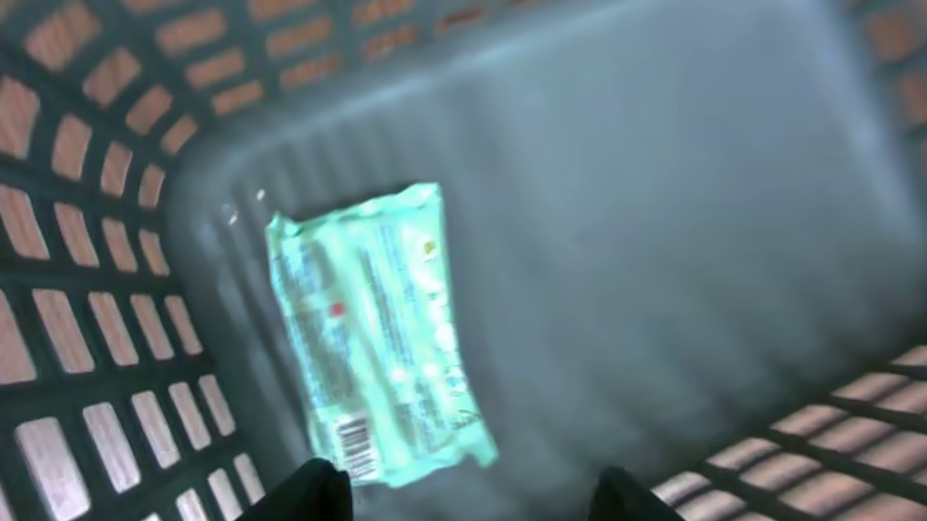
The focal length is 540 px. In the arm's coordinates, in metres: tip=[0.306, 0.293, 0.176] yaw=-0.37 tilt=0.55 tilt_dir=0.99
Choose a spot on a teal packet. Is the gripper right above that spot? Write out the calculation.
Teal packet: at (396, 425)
Spot straight below the gripper: (422, 403)
Error right in the picture ≈ -0.011 m
Error up in the picture ≈ -0.010 m
Picture right, in the arm's axes = (cos(yaw), sin(yaw)) = (cos(-0.37), sin(-0.37)) = (0.932, -0.362)
Picture up, in the arm's axes = (-sin(yaw), cos(yaw)) = (0.362, 0.932)
Move = error right * picture right + error up * picture up = -0.011 * (0.932, -0.362) + (-0.010) * (0.362, 0.932) = (-0.014, -0.005) m
New position = tip + move = (0.306, 0.293) + (-0.014, -0.005) = (0.292, 0.288) m
Length of the move = sqrt((-0.014)^2 + (-0.005)^2) = 0.015 m
Lined up (within 0.02 m)? 0.015 < 0.02, so yes
